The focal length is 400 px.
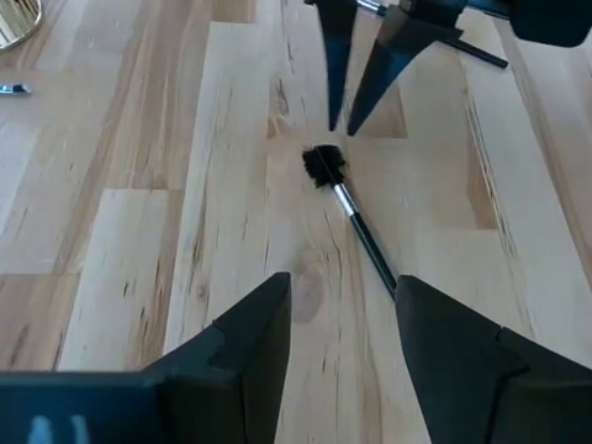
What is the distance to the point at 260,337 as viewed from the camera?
6.8 cm

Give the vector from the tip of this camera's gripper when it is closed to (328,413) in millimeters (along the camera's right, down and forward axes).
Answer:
(-1, 65, 66)

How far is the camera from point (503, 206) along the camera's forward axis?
0.231 meters

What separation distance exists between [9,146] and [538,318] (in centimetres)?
30.5

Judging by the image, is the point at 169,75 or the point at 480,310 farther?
the point at 169,75

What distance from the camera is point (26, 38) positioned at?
0.276 m

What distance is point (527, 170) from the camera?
24.4 cm

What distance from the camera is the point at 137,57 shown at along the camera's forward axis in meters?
0.273

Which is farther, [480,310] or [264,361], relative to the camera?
[480,310]

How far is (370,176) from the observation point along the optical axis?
0.236 m

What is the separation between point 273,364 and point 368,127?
204mm

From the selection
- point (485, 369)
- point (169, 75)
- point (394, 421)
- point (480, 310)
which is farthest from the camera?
point (169, 75)

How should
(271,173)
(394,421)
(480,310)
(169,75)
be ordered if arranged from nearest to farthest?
(394,421)
(480,310)
(271,173)
(169,75)

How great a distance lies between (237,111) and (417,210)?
0.417 ft

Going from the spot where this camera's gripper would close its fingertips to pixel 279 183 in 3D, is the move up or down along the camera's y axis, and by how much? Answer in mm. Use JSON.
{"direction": "up", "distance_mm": 42}

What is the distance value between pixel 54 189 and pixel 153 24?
14.4 centimetres

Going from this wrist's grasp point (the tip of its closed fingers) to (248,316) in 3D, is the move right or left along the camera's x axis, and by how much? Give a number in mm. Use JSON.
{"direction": "left", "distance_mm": 24}

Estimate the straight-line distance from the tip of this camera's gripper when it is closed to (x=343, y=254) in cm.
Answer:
10.3

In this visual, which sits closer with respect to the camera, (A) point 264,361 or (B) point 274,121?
(A) point 264,361

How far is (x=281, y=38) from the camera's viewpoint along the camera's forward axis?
289 millimetres

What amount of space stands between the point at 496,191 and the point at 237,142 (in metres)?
0.159

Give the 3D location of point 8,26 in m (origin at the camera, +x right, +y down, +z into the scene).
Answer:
(-0.185, -0.126, 0.265)

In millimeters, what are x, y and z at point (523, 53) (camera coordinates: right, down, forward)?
(175, -129, 297)

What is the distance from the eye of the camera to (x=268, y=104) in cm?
25.9

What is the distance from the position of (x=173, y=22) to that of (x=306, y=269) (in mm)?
210

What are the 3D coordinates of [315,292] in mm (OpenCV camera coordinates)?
(10, 36, 201)

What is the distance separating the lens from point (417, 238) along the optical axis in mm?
218
